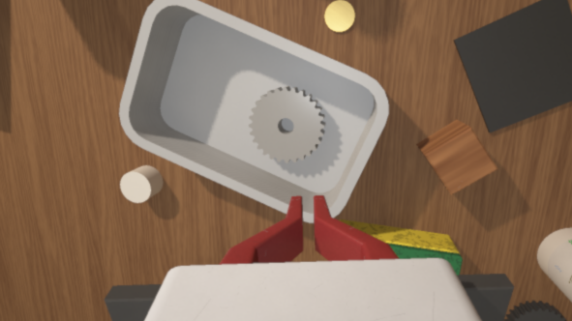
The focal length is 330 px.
**In the gripper's frame of reference, is the coin @ (340, 15) up or down from the jaws' axis, and how much?
(A) up 7.5 cm
(B) down 7.5 cm**
A

**If the end effector wanted to touch the tile @ (526, 63), how should it shift along each of its own axes?
(A) right 15.6 cm, down 4.5 cm, forward 11.1 cm
(B) right 15.6 cm, up 4.5 cm, forward 11.1 cm
(C) left 15.6 cm, up 4.5 cm, forward 11.1 cm
(D) left 15.6 cm, down 4.5 cm, forward 11.1 cm**
B

**Tell me whether the block @ (457, 156) sits left of the fingers.
(A) Yes
(B) No**
B

**how far is the hand from the tray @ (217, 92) at the finger tips
(A) 11.1 cm
(B) 22.8 cm
(C) 15.9 cm**
C

